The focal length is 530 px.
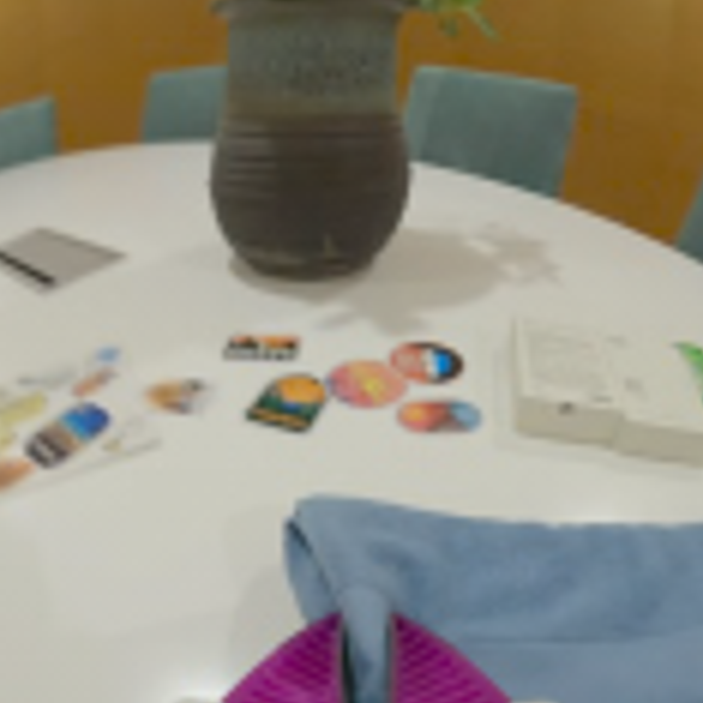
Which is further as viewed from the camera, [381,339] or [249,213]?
[249,213]

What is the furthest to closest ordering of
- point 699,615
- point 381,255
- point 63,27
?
point 63,27
point 381,255
point 699,615

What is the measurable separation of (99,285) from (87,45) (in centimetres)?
319.3

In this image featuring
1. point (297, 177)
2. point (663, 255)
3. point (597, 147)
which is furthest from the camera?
point (597, 147)

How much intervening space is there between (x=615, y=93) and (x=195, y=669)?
2.557m

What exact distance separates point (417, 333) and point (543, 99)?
3.467 ft

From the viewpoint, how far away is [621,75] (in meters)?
1.905

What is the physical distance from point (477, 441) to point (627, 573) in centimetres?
13.4

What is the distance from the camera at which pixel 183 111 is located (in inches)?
61.68

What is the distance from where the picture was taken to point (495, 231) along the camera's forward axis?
689mm

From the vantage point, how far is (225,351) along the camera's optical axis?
41.1 cm

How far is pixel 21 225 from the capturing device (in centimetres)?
78.3

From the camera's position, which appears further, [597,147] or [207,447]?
[597,147]

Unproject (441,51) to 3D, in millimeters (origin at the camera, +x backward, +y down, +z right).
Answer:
(-2370, -1574, 439)

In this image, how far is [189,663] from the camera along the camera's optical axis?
19.5 cm

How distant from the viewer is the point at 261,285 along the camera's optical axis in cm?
51.7

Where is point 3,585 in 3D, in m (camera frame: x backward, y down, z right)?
(-0.216, 0.119, -0.192)

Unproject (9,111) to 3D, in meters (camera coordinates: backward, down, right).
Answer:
(-1.412, -0.905, -1.216)

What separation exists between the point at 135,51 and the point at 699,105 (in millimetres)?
3125

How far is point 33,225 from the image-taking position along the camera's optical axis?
0.771 metres

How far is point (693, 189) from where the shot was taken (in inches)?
74.57

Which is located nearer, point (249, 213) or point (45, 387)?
point (45, 387)

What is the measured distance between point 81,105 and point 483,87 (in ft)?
9.123
